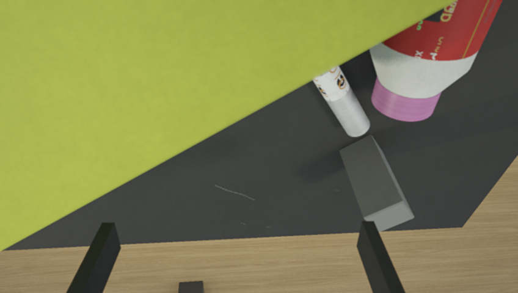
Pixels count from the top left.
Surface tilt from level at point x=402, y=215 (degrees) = 0°
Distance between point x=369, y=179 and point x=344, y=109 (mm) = 45 mm
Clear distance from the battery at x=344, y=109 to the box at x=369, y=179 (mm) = 15 mm
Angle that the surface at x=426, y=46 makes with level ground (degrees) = 26°
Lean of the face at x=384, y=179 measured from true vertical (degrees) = 0°
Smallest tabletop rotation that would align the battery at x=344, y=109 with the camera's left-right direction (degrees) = 57°
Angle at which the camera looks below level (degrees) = 46°
